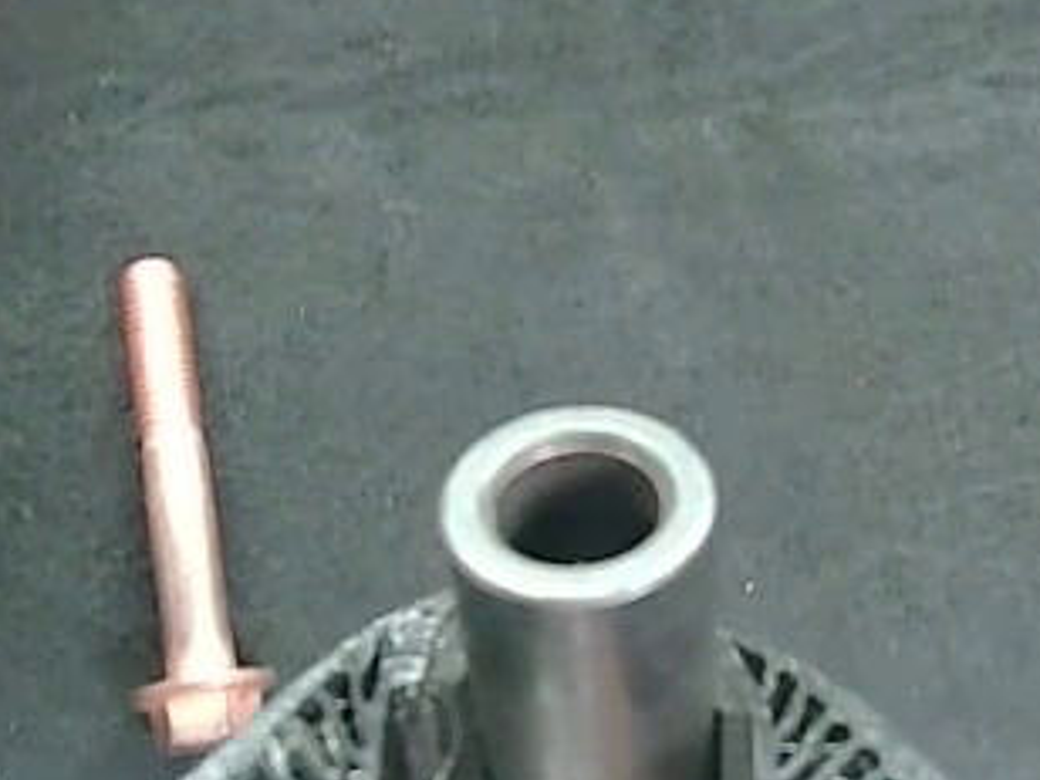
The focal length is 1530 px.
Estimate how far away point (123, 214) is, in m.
0.25
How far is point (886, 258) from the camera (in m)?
0.27
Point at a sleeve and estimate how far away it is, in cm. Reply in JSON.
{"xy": [585, 650], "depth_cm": 10.5}
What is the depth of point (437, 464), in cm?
24.8
